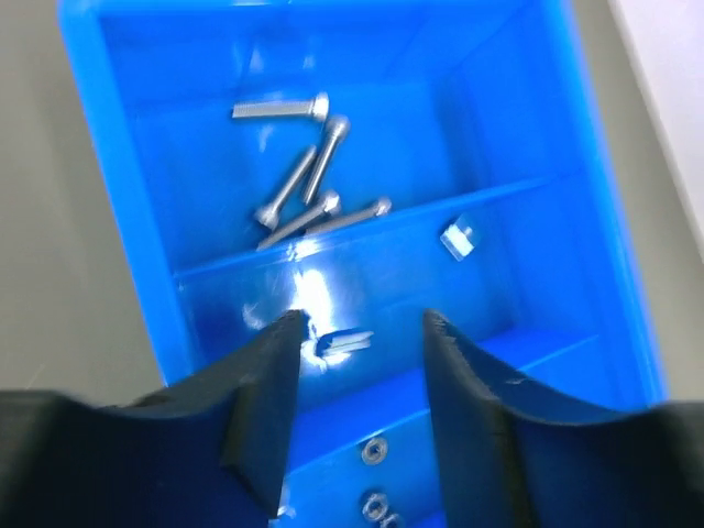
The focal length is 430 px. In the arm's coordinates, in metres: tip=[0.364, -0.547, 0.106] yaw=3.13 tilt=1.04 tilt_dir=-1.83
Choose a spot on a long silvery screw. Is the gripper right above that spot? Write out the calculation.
Long silvery screw: pixel (267, 213)
Where the gripper would land: (305, 319)
Gap right in the image ≈ -0.023 m
Gap up in the image ≈ 0.051 m
Image right, in the arm's axes = (cos(yaw), sin(yaw)) = (cos(3.13), sin(3.13)) = (-1.000, 0.012)
Image up, in the arm's axes = (-sin(yaw), cos(yaw)) = (-0.012, -1.000)
Move = gap right × image right + gap up × image up = -0.023 × (-1.000, 0.012) + 0.051 × (-0.012, -1.000) = (0.022, -0.051) m
Target = tip + move = (0.364, -0.547) + (0.022, -0.051) = (0.386, -0.598) m
Length of the move = √(0.022² + (-0.051)²) = 0.056 m
Lined up (within 0.02 m)? 0.056 ≥ 0.02, so no
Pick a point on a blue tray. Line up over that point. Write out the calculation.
Blue tray: pixel (463, 96)
Where the gripper would land: (305, 319)
Gap right in the image ≈ 0.087 m
Gap up in the image ≈ 0.127 m
Image right, in the arm's axes = (cos(yaw), sin(yaw)) = (cos(3.13), sin(3.13)) = (-1.000, 0.012)
Image up, in the arm's axes = (-sin(yaw), cos(yaw)) = (-0.012, -1.000)
Move = gap right × image right + gap up × image up = 0.087 × (-1.000, 0.012) + 0.127 × (-0.012, -1.000) = (-0.089, -0.126) m
Target = tip + move = (0.364, -0.547) + (-0.089, -0.126) = (0.275, -0.673) m
Length of the move = √((-0.089)² + (-0.126)²) = 0.154 m
Lined up to begin with (within 0.02 m)? 0.154 ≥ 0.02, so no
